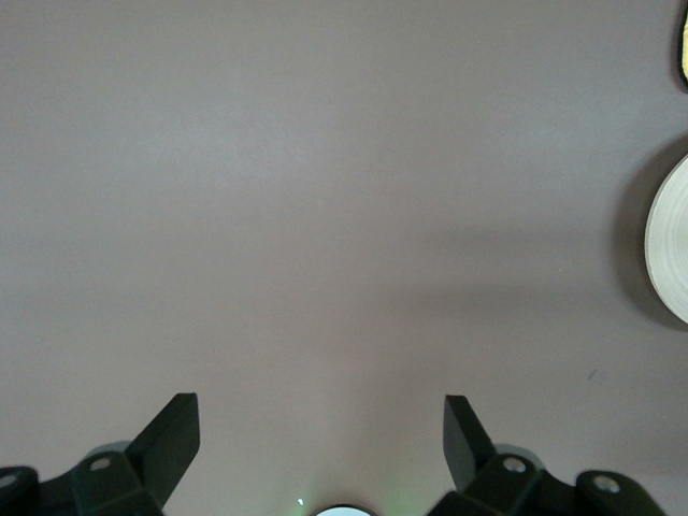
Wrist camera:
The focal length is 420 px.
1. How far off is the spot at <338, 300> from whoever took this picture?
63.5 cm
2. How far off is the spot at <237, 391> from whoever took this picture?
67.2 cm
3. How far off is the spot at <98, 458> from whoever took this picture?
10.6 cm
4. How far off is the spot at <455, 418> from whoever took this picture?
13.4 cm
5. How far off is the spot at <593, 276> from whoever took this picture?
61.5 cm
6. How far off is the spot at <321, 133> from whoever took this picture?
59.0 cm
